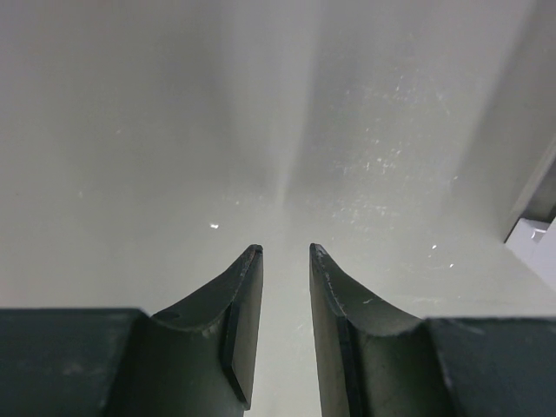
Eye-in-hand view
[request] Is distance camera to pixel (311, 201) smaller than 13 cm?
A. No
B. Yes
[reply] A.
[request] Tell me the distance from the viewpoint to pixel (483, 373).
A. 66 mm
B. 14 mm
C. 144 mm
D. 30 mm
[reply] D.
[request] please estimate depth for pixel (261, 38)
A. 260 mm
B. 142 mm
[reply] B.
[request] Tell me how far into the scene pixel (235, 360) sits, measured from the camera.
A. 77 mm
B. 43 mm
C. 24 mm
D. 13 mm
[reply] A.
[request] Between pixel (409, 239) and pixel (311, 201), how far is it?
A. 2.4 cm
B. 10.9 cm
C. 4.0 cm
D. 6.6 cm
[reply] D.
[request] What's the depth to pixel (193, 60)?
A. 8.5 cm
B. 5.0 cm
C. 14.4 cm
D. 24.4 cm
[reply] C.
